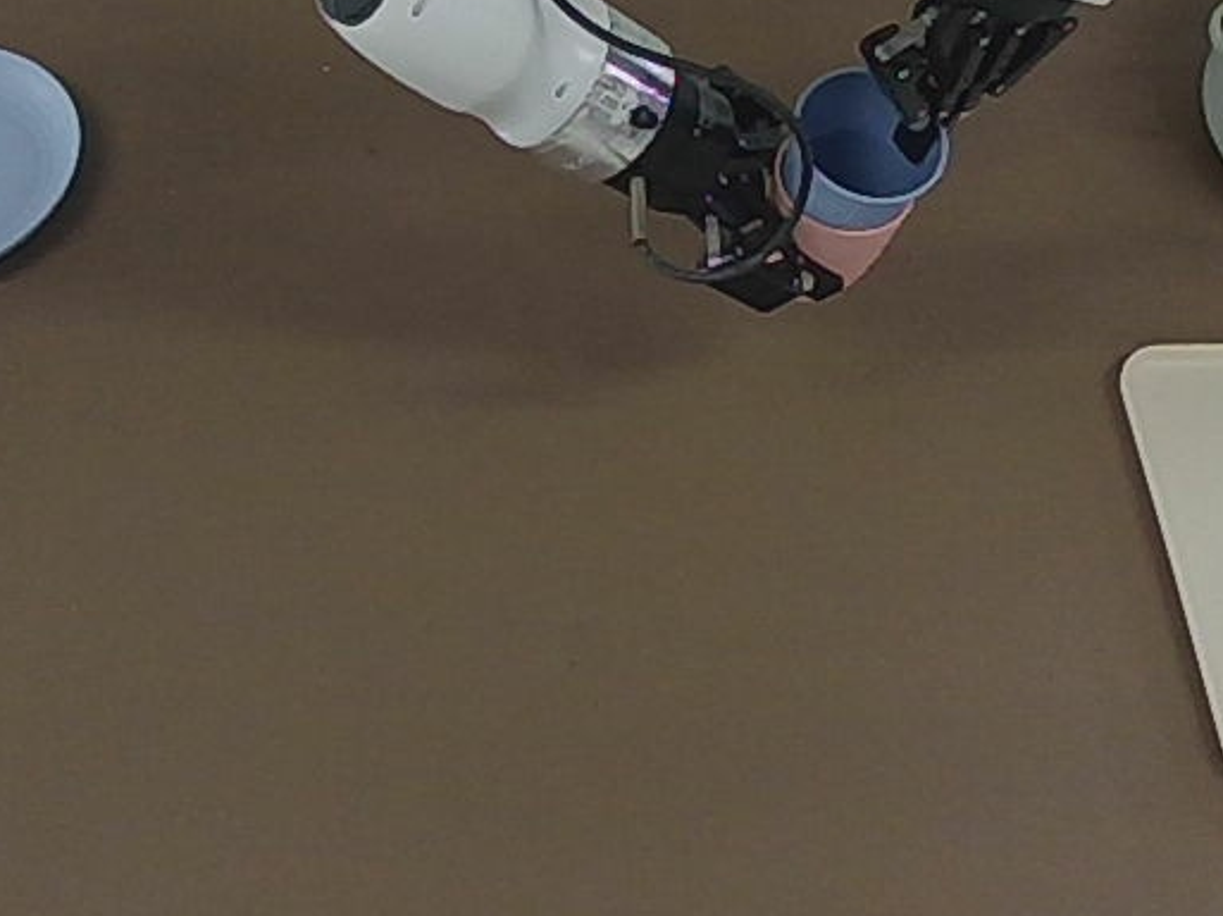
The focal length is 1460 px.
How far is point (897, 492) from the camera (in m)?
0.967
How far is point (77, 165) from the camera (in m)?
1.097
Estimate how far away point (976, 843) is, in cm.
84.1
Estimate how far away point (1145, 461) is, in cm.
96.9
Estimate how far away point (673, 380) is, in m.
1.016
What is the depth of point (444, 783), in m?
0.854
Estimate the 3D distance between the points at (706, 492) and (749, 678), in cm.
12.6
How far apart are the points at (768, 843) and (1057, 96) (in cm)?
63.1
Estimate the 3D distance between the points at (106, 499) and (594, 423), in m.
0.325
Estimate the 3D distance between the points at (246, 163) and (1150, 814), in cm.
75.1
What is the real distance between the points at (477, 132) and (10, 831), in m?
0.580
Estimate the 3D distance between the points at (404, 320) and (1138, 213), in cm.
55.5
